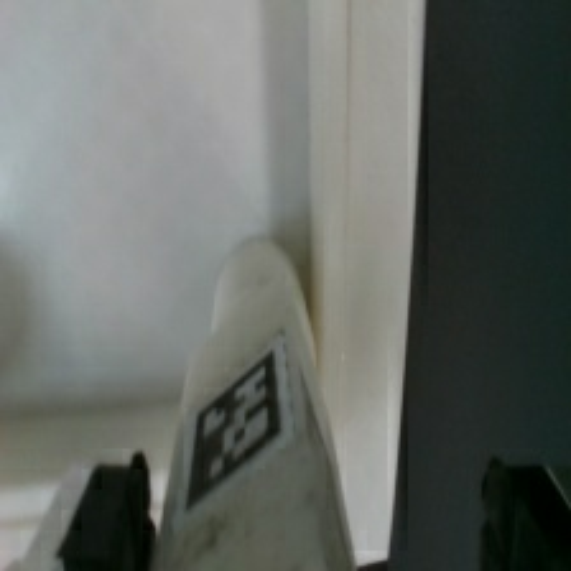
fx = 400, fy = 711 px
Input: How much further from the camera does point (404, 531) appear to be than point (375, 314)?
Output: 2.1 inches.
Input: I want to know how far point (404, 531) is from point (108, 24).
Output: 6.4 inches.
Input: Depth to point (391, 434), please.
Output: 5.4 inches.
Input: How far away does point (327, 59) sit from the point where this was shot?
Output: 4.4 inches.
Input: How much distance separates the camera from point (108, 24)?
Output: 5.0 inches.
Input: what is distance of point (90, 141) to the camera
Output: 5.2 inches.
